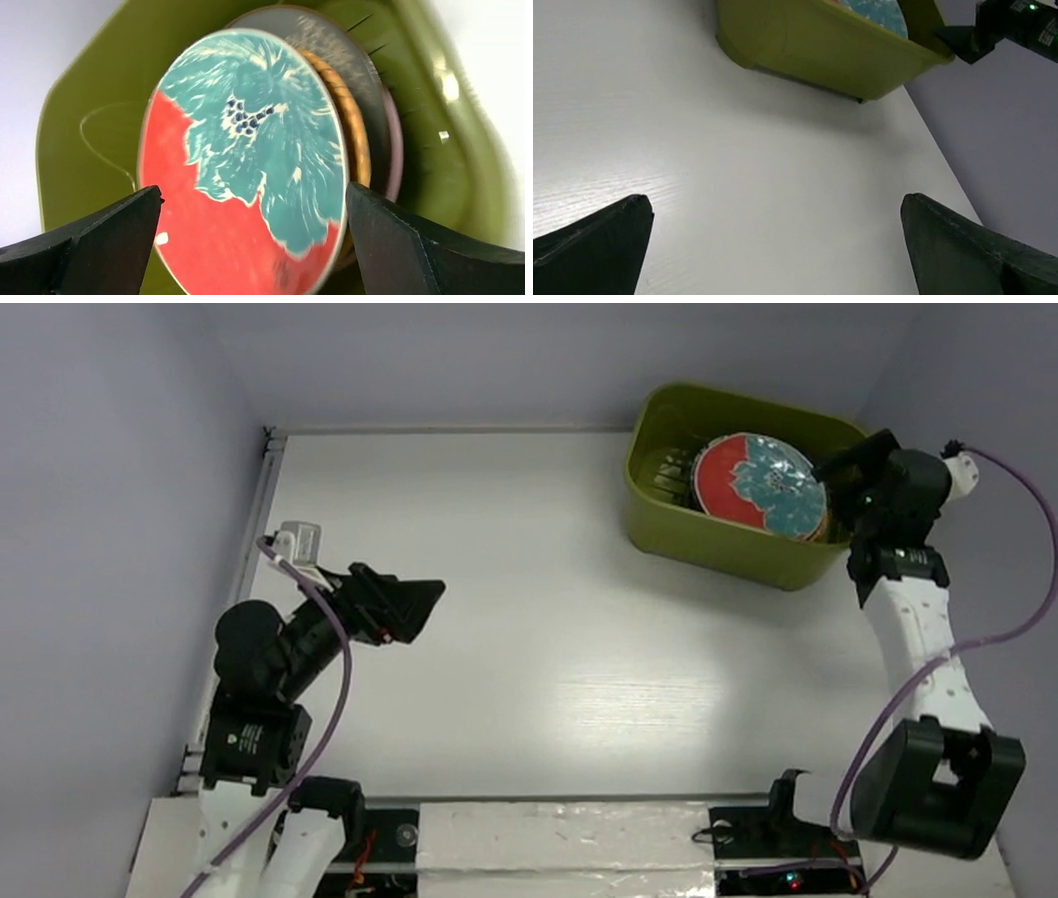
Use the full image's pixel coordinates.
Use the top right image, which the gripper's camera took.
(1) Looking at this frame, how far are the fingertips from the bin located at (800, 35) in centimeters? Digits only.
Solution: 42.2
